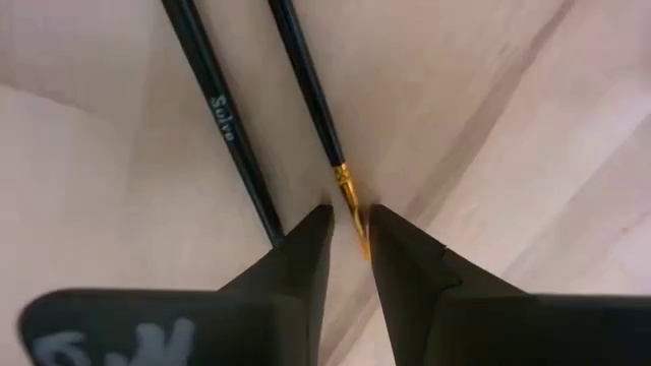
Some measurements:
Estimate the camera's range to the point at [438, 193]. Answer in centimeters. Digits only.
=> 10.6
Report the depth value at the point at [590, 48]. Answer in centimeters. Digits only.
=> 8.7
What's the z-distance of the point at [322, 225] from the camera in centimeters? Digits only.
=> 8.9
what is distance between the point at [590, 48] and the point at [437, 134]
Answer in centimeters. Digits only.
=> 4.5
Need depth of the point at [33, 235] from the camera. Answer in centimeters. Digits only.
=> 9.9
